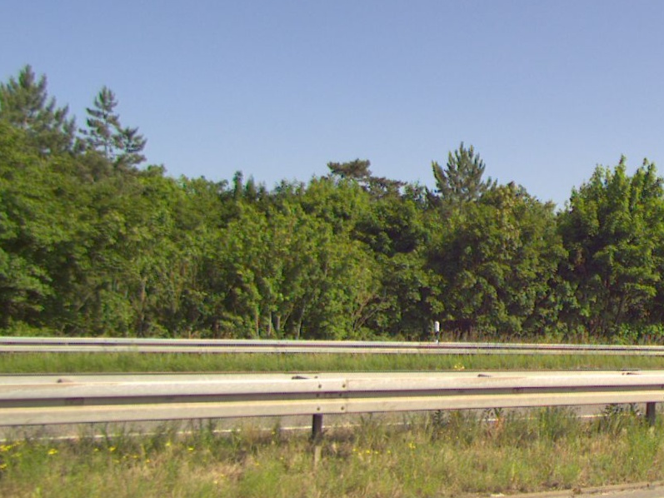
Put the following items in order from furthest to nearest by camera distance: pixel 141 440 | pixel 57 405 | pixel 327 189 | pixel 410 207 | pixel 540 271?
pixel 327 189
pixel 410 207
pixel 540 271
pixel 141 440
pixel 57 405

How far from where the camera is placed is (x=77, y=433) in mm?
7407

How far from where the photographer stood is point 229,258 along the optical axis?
1226 inches

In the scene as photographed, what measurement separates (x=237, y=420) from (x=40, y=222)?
17627 millimetres

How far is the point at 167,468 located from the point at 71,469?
66cm

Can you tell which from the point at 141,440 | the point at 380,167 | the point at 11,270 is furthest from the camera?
the point at 380,167

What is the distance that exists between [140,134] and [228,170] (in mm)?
15224

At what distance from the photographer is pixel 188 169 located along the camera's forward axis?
191 feet

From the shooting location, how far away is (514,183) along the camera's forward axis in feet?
109

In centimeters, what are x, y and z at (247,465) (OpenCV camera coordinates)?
(-64, 160, 651)

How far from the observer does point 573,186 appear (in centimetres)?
3800

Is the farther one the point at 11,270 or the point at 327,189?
the point at 327,189

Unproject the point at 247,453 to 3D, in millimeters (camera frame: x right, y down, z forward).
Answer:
(-707, 1687, 7254)

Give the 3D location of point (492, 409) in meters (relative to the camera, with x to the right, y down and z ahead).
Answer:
(1.87, 1.81, 9.46)

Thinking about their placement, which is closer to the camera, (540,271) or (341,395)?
(341,395)

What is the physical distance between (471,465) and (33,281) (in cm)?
2053

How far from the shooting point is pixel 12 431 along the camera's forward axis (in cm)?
770

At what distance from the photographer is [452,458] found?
7.15m

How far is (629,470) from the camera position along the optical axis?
285 inches

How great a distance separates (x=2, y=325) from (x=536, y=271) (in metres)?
18.9

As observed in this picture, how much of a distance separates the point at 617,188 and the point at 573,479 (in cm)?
2750

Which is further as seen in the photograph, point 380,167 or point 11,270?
point 380,167

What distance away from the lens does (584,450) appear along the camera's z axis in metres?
7.95
